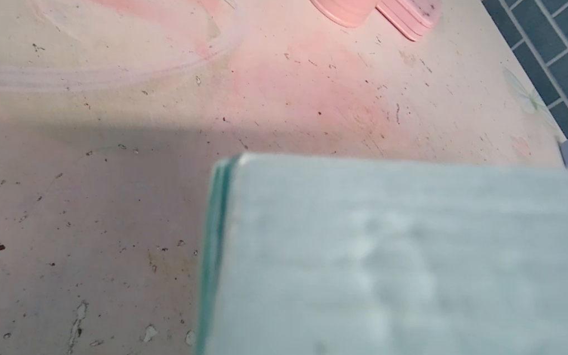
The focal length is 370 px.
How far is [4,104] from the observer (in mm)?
206

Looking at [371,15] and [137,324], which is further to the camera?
[371,15]

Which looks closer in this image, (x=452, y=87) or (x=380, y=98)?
(x=380, y=98)

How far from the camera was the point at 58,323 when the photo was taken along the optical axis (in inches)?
6.74

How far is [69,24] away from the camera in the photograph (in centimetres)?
25.7

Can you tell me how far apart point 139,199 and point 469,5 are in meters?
0.698

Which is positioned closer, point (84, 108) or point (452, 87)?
point (84, 108)

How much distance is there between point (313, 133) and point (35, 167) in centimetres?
22.0

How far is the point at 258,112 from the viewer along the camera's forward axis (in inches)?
12.46

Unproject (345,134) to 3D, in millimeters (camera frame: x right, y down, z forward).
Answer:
(54, -35, 364)

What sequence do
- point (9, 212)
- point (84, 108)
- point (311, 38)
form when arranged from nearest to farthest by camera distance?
point (9, 212) < point (84, 108) < point (311, 38)

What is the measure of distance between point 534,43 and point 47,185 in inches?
33.25

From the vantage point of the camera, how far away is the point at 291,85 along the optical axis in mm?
357

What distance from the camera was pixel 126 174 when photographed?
227mm

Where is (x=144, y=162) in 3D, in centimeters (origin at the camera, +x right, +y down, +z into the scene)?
(-9.3, -0.9, 23.8)

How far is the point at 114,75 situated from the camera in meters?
0.257

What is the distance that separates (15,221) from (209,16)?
234mm

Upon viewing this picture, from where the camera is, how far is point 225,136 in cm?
28.5

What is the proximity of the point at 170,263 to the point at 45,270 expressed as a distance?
2.65 inches

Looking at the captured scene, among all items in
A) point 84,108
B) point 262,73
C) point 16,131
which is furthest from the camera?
point 262,73

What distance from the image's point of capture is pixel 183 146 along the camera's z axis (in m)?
0.260

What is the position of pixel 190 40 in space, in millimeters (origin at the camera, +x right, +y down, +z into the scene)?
(-81, -106, 313)

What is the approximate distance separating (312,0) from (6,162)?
14.07 inches
